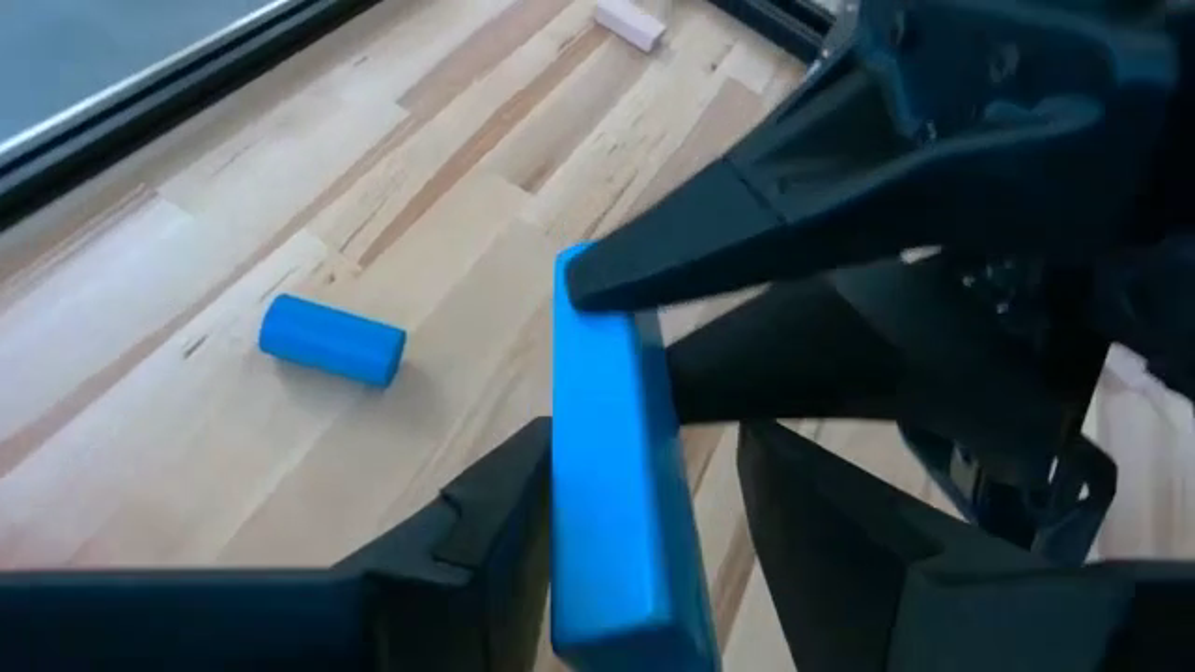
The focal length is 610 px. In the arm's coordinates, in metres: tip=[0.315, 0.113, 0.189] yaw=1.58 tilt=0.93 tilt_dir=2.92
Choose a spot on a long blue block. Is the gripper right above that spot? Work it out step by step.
Long blue block: pixel (632, 626)
Where the gripper would land: (657, 446)
Error right in the picture ≈ -0.015 m
Error up in the picture ≈ -0.033 m
Picture right, in the arm's axes = (cos(yaw), sin(yaw)) = (cos(1.58), sin(1.58)) = (-0.009, 1.000)
Picture up, in the arm's axes = (-sin(yaw), cos(yaw)) = (-1.000, -0.009)
Move = error right × picture right + error up × picture up = -0.015 × (-0.009, 1.000) + (-0.033) × (-1.000, -0.009) = (0.033, -0.015) m
Target = tip + move = (0.315, 0.113) + (0.033, -0.015) = (0.348, 0.098) m
Distance to move = √(0.033² + (-0.015)²) = 0.036 m
Lined up (within 0.02 m)? 0.036 ≥ 0.02, so no
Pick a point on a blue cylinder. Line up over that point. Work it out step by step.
Blue cylinder: pixel (312, 335)
Where the gripper would land: (657, 446)
Error right in the picture ≈ -0.101 m
Error up in the picture ≈ 0.111 m
Picture right, in the arm's axes = (cos(yaw), sin(yaw)) = (cos(1.58), sin(1.58)) = (-0.009, 1.000)
Picture up, in the arm's axes = (-sin(yaw), cos(yaw)) = (-1.000, -0.009)
Move = error right × picture right + error up × picture up = -0.101 × (-0.009, 1.000) + 0.111 × (-1.000, -0.009) = (-0.110, -0.102) m
Target = tip + move = (0.315, 0.113) + (-0.110, -0.102) = (0.205, 0.011) m
Distance to move = √((-0.110)² + (-0.102)²) = 0.150 m
Already lined up (within 0.02 m)? 0.150 ≥ 0.02, so no
